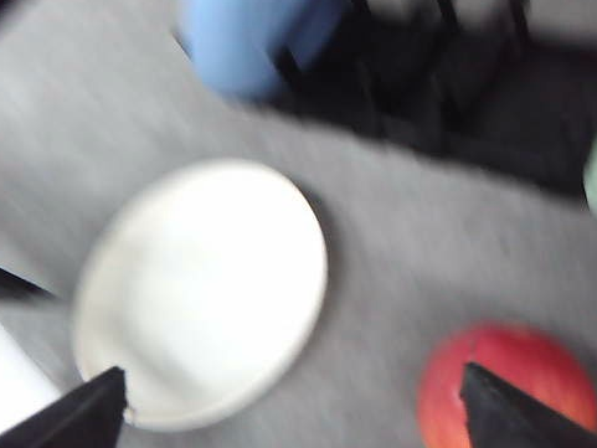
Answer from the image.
### What's the distance from my viewpoint to the spot at <13, 364> in inches?
18.3 in

### Distance, the spot at <276, 201> to the spot at <179, 173> in inches?
4.7 in

### which is deeper the spot at <179, 173> or the spot at <262, 80>
The spot at <179, 173>

### So how far is the spot at <262, 80> from the spot at <178, 362> in inches?
8.5 in

### Report the depth value at the spot at <178, 362>. (in inches)
15.5 in

